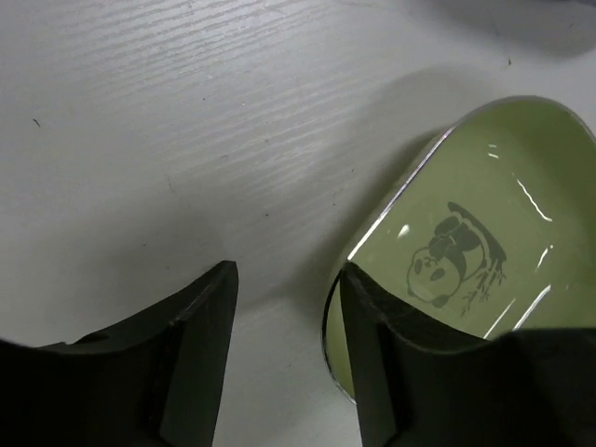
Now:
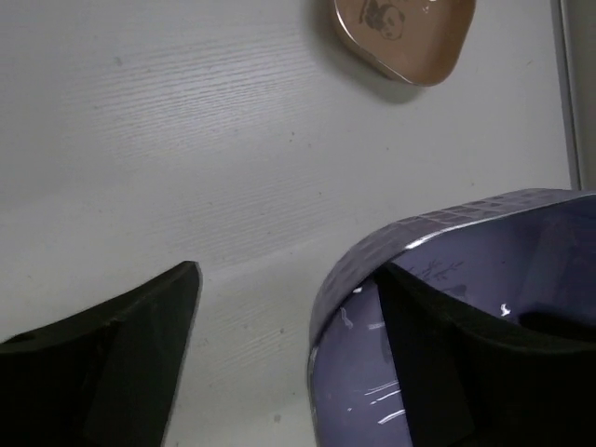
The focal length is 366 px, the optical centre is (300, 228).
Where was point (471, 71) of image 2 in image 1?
out of view
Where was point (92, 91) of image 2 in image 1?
out of view
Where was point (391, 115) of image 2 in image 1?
out of view
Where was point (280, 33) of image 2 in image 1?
out of view
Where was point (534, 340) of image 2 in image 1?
on the gripper
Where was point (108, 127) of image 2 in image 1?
out of view
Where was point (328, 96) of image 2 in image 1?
out of view
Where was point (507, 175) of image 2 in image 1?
out of view
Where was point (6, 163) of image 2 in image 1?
out of view
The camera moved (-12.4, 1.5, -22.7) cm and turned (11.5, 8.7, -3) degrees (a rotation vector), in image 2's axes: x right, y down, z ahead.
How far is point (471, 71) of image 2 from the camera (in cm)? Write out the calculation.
Same point in image 1: out of view, so can't triangulate
Depth ≈ 39.5 cm
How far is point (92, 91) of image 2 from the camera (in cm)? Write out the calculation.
Same point in image 1: out of view, so can't triangulate
Depth ≈ 25.6 cm
